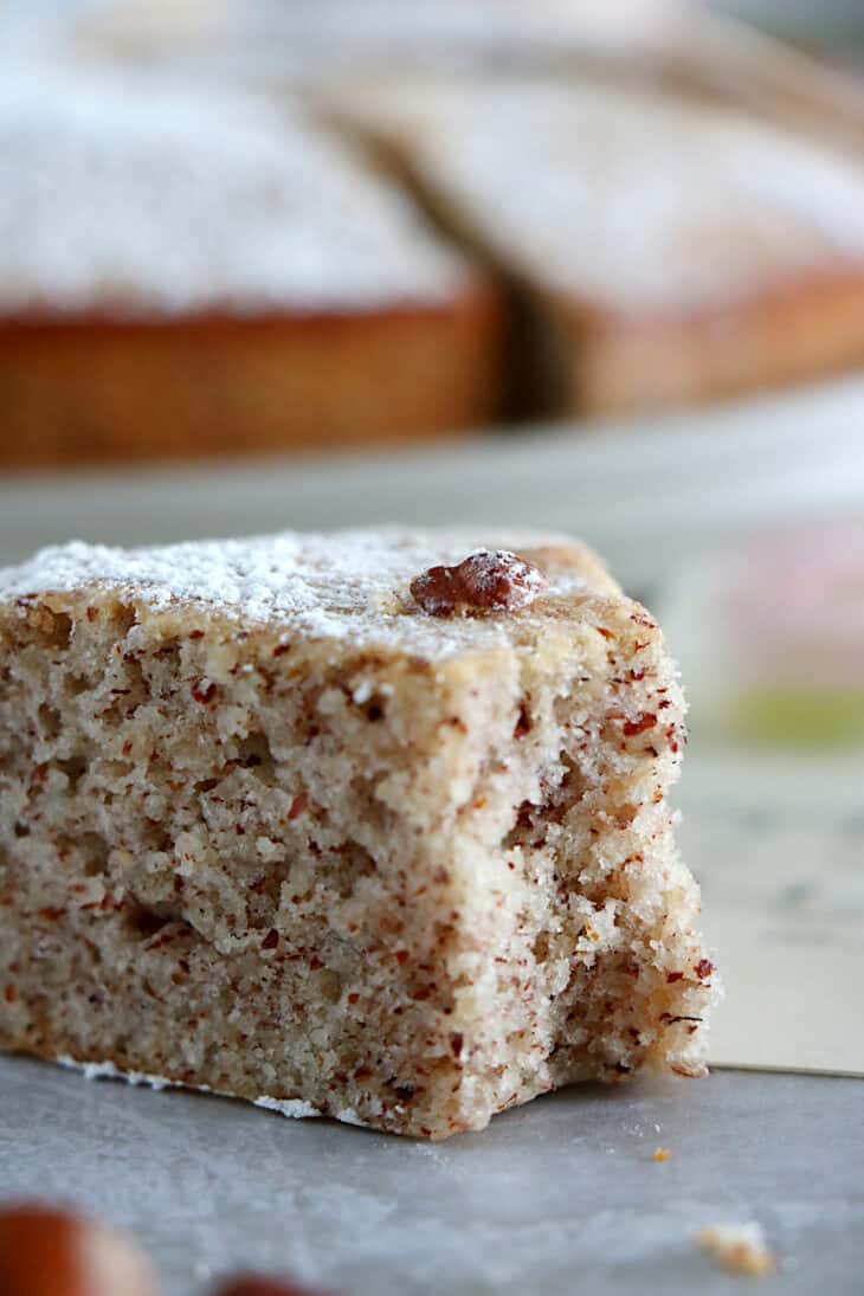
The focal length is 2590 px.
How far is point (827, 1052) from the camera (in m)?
0.24
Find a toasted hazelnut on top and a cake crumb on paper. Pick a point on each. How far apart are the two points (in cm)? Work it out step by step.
Toasted hazelnut on top: pixel (478, 585), depth: about 23.1 cm
Cake crumb on paper: pixel (739, 1249), depth: about 20.4 cm
Offset across the image: about 5.7 cm
Depth offset = 23.1 - 20.4 = 2.7 cm
Total distance = sqrt(offset across the image^2 + depth offset^2) = sqrt(5.7^2 + 2.7^2) = 6.3 cm
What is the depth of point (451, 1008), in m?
0.22
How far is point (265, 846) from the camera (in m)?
0.23
